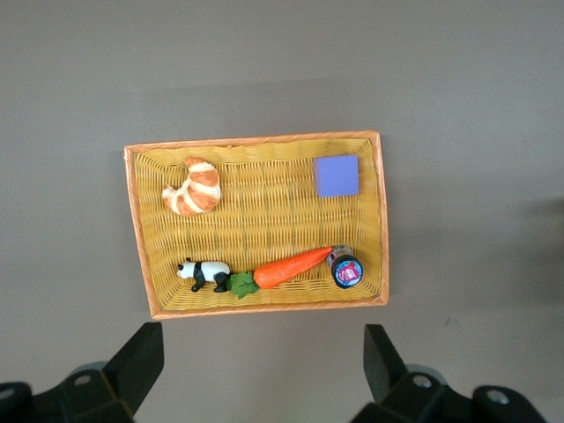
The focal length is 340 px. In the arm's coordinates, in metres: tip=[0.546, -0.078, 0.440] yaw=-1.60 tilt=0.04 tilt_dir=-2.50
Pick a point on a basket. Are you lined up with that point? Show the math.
Basket: pixel (269, 218)
Where the gripper would land: (273, 221)
Offset right in the picture ≈ -0.007 m
Offset up in the picture ≈ 0.007 m
Picture right, in the arm's axes = (cos(yaw), sin(yaw)) = (cos(-1.60), sin(-1.60)) = (-0.029, -1.000)
Picture up, in the arm's axes = (-sin(yaw), cos(yaw)) = (1.000, -0.029)
Move = offset right × picture right + offset up × picture up = -0.007 × (-0.029, -1.000) + 0.007 × (1.000, -0.029) = (0.007, 0.007) m
Goal = tip + move = (0.546, -0.078) + (0.007, 0.007) = (0.553, -0.071) m
Length of the move = √(0.007² + 0.007²) = 0.010 m
Lined up (within 0.02 m)? 0.010 < 0.02, so yes
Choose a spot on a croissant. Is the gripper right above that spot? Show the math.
Croissant: pixel (198, 194)
Where the gripper would land: (273, 221)
Offset right in the picture ≈ -0.118 m
Offset up in the picture ≈ 0.054 m
Picture right, in the arm's axes = (cos(yaw), sin(yaw)) = (cos(-1.60), sin(-1.60)) = (-0.029, -1.000)
Picture up, in the arm's axes = (-sin(yaw), cos(yaw)) = (1.000, -0.029)
Move = offset right × picture right + offset up × picture up = -0.118 × (-0.029, -1.000) + 0.054 × (1.000, -0.029) = (0.057, 0.116) m
Goal = tip + move = (0.546, -0.078) + (0.057, 0.116) = (0.603, 0.038) m
Length of the move = √(0.057² + 0.116²) = 0.129 m
Lined up (within 0.02 m)? 0.129 ≥ 0.02, so no
